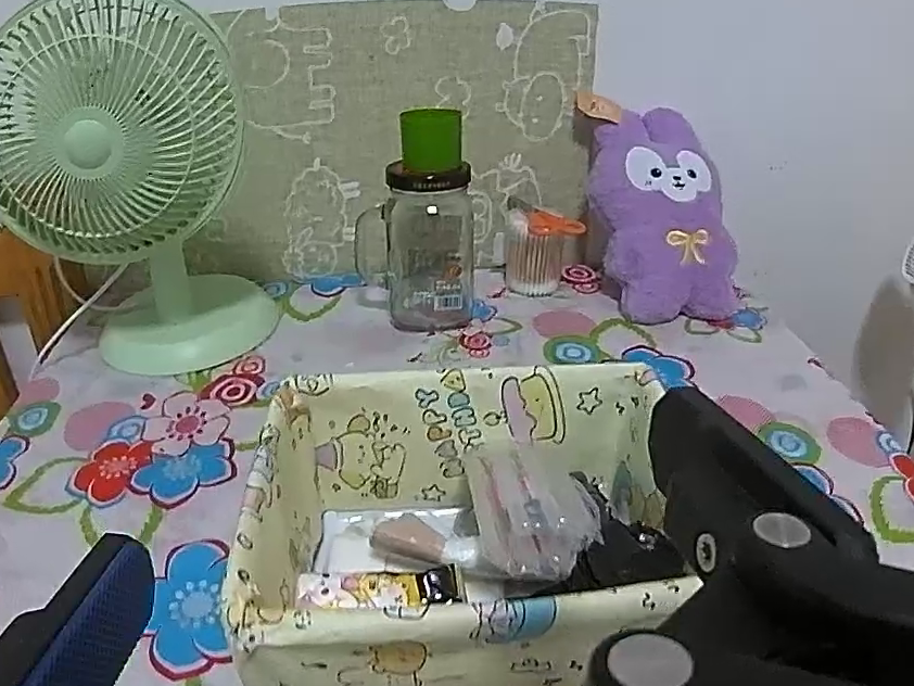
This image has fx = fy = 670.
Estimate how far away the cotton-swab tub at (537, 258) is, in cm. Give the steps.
Actual size ~ 6.6 cm
Opposite edges: (506, 249), (572, 257)
Size in the image = sqrt((572 - 506)**2 + (257 - 249)**2) = 66 px
Distance from the camera = focal length * actual size / size in the image = 670 * 6.6 / 66 = 67.0 cm
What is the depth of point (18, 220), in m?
0.434
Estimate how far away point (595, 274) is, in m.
0.700
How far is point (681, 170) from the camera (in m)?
0.594
